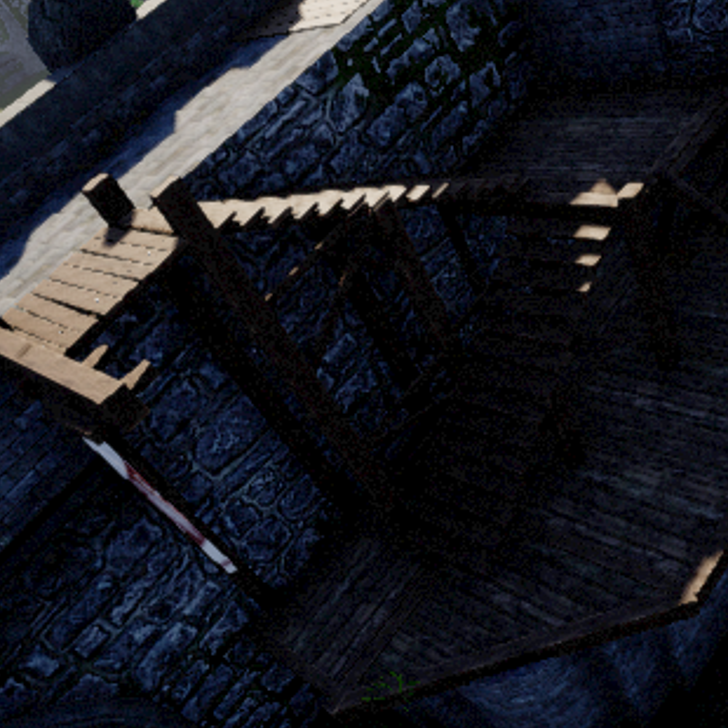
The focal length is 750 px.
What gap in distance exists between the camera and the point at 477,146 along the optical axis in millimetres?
13853

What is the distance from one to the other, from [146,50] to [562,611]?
1100cm

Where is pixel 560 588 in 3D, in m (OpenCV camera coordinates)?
(2.84, 3.25, 10.20)

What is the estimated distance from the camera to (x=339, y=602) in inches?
467

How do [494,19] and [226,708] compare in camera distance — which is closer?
[226,708]

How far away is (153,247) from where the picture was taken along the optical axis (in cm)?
874

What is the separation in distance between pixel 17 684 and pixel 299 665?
3879 mm

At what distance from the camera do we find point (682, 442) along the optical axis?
11100 mm

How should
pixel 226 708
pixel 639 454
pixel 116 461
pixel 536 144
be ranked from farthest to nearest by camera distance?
pixel 536 144, pixel 226 708, pixel 639 454, pixel 116 461

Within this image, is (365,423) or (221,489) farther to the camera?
(365,423)

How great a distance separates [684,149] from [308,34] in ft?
19.4

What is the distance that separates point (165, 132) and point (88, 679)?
8174mm

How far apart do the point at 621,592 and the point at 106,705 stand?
300 inches

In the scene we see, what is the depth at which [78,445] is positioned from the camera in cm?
957

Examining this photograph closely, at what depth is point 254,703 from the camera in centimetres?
1265

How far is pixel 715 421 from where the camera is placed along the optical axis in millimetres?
11113

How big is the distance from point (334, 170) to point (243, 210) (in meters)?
2.98

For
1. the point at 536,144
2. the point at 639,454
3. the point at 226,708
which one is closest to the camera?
the point at 639,454

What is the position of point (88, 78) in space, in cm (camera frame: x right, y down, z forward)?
(-415, -419, 1306)

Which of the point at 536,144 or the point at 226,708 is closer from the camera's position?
the point at 226,708

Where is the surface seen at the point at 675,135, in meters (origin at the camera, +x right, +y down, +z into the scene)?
(4.63, -3.25, 11.45)

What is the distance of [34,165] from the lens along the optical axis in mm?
12717

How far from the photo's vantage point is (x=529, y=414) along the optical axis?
35.1 feet
